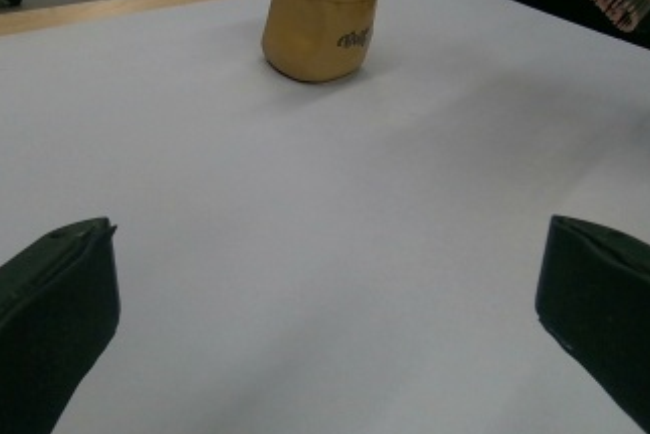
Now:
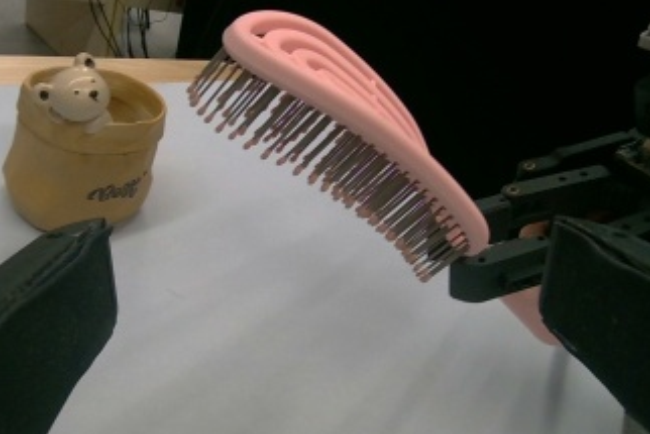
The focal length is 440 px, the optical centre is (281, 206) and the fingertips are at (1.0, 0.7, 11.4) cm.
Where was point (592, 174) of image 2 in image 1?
out of view
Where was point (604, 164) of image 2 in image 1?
out of view
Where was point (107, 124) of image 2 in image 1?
out of view
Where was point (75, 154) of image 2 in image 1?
[331, 3]
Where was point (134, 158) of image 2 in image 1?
[367, 7]
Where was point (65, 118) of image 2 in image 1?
out of view
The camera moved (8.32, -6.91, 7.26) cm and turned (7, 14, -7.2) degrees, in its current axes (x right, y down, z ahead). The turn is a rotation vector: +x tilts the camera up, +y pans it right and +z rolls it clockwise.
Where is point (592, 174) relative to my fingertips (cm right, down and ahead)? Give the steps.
Same point in image 1: out of view, so can't triangulate
Depth ≈ 20.2 cm
Right of the camera ≈ 14.5 cm
Down from the camera ≈ -1.5 cm
From the fingertips = (right, down, depth) − fingertips = (14.5, -1.5, 20.2) − (1.0, 0.7, 11.4) = (13.5, -2.2, 8.8) cm
Would closing now pinch that exact spot? no
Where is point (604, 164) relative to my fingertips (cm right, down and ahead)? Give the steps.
Same point in image 1: out of view, so can't triangulate
Depth ≈ 21.0 cm
Right of the camera ≈ 15.6 cm
Down from the camera ≈ -2.0 cm
From the fingertips = (right, down, depth) − fingertips = (15.6, -2.0, 21.0) − (1.0, 0.7, 11.4) = (14.6, -2.7, 9.6) cm
Would closing now pinch that exact spot? no
